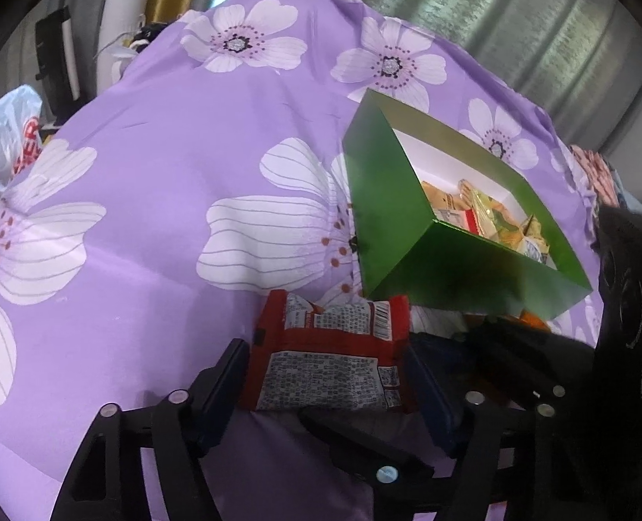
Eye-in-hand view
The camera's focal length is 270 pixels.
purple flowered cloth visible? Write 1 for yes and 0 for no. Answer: 1
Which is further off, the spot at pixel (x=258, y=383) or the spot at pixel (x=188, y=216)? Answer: the spot at pixel (x=188, y=216)
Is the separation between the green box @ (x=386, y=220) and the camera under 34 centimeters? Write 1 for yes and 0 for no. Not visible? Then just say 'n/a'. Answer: 1
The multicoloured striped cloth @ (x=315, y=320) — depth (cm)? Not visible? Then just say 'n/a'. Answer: n/a
